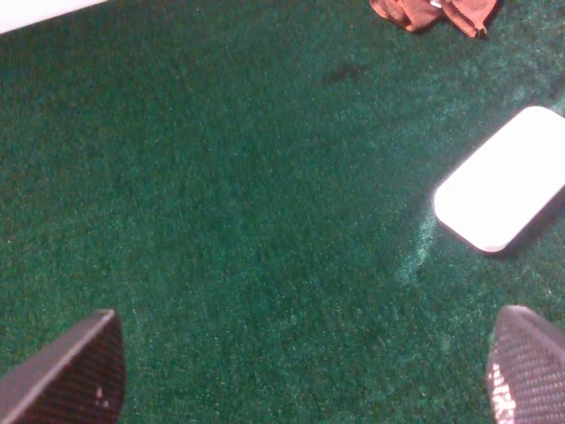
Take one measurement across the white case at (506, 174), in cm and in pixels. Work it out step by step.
True size: about 6.3 cm
Edges: (480, 148), (541, 209)
Size in the image = sqrt((541 - 480)^2 + (209 - 148)^2) = 86 px
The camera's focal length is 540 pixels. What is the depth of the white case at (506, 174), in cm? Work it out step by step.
Depth = focal length * true size / size in the image = 540 * 6.3 / 86 = 39.6 cm
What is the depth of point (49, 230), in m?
0.44
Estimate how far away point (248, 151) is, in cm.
46.6
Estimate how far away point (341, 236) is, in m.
0.41
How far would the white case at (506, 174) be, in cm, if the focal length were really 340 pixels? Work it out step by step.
Depth = focal length * true size / size in the image = 340 * 6.3 / 86 = 24.9 cm
